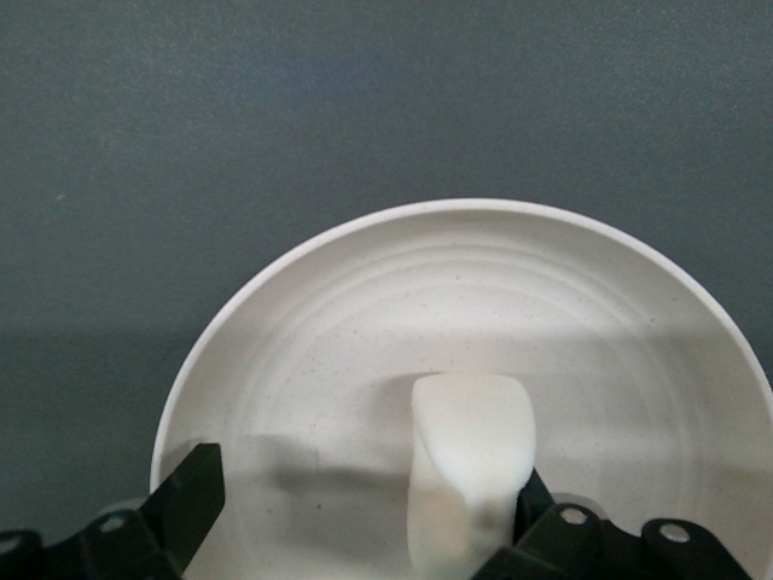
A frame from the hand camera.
is the plate seen at (x=647, y=387) left of the jaws
Return JSON. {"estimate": false}
I'd like the distance from the camera to the plate seen at (x=647, y=387). (in centimeters) Return JSON. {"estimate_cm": 15.8}
How far is the plate seen at (x=647, y=387) displaced vertically from the end effector's aim, in the end effector frame? (in centimeters) Return JSON. Count up as positive. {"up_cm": 3.1}
